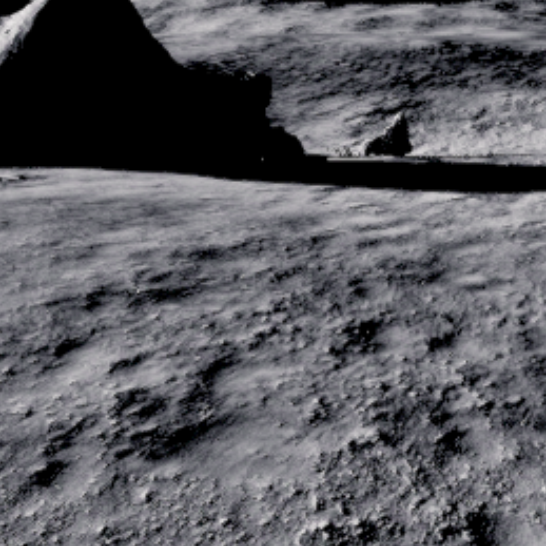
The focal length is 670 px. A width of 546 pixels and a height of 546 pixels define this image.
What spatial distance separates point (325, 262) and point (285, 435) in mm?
5380

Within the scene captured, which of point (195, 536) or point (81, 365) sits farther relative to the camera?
point (81, 365)

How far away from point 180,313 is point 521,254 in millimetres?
6159

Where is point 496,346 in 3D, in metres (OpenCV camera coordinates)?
(2.90, 1.01, 8.83)

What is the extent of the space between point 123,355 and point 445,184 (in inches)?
499

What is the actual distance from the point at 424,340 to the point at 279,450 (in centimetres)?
316

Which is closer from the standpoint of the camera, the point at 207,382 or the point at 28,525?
the point at 28,525

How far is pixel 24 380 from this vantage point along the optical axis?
813 centimetres

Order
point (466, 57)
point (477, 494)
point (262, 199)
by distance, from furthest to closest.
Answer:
point (466, 57) > point (262, 199) > point (477, 494)

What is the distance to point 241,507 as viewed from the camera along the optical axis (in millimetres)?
5903

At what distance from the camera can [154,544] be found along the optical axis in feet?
17.9

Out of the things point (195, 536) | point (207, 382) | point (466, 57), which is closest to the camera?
point (195, 536)

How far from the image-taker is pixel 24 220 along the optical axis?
14.4 meters

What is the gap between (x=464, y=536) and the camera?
552 centimetres

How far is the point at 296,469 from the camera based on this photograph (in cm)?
643

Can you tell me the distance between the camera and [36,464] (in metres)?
6.51

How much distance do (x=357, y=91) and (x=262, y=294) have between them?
5548 centimetres

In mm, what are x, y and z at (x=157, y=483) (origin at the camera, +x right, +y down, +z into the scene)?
(-1126, 2044, 6230)

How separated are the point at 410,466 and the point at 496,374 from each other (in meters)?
2.26

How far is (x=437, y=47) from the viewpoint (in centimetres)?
7917

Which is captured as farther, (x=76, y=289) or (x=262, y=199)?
(x=262, y=199)

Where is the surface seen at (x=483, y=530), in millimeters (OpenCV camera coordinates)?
(1843, 2242, 5590)

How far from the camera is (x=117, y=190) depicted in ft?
57.7
